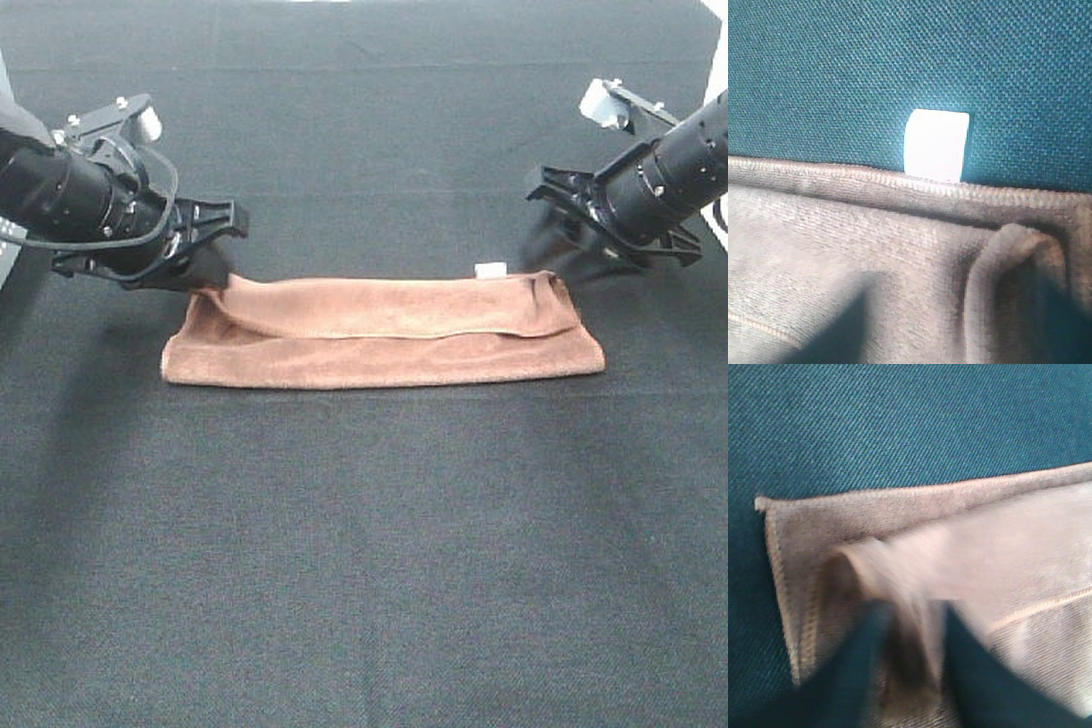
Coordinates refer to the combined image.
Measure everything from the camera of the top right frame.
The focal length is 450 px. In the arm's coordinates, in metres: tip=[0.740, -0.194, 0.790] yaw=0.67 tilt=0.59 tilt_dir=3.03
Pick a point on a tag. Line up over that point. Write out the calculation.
Tag: at (937, 144)
Going straight down, the gripper lands at: (969, 293)
Offset right in the image: about -0.021 m
Offset up in the image: about 0.047 m
Image right, in the arm's axes = (cos(yaw), sin(yaw)) = (cos(0.67), sin(0.67)) = (0.784, 0.621)
Image up, in the arm's axes = (-sin(yaw), cos(yaw)) = (-0.621, 0.784)
Move = offset right * image right + offset up * image up = -0.021 * (0.784, 0.621) + 0.047 * (-0.621, 0.784) = (-0.046, 0.024) m
Goal = tip + move = (0.740, -0.194) + (-0.046, 0.024) = (0.694, -0.170) m
Length of the move = sqrt((-0.046)^2 + 0.024^2) = 0.052 m
Lined up before the move (within 0.02 m)? 0.052 >= 0.02, so no
